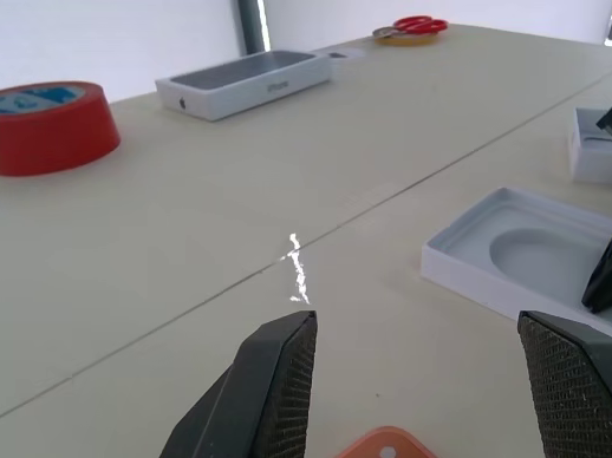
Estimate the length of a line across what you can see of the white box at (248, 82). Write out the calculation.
Real size: about 20.4 cm
Edges: (165, 105), (329, 61)
Size in pixels = sqrt((329 - 165)^2 + (105 - 61)^2) = 170 px
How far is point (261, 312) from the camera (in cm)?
24.9
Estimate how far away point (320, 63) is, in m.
0.57
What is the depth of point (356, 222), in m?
0.32
